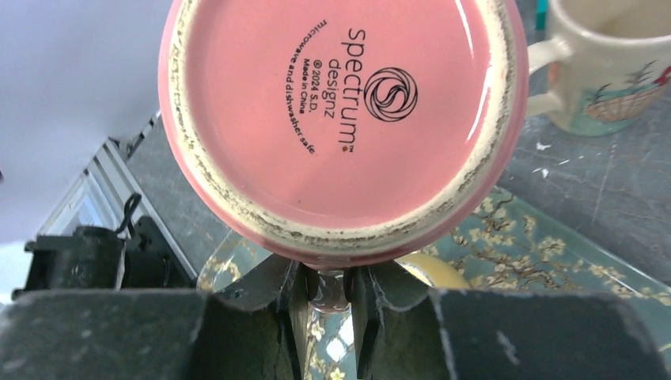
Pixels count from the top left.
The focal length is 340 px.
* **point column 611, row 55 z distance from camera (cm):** 18.6
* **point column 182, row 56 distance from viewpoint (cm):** 7.2
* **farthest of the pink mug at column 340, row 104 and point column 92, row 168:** point column 92, row 168
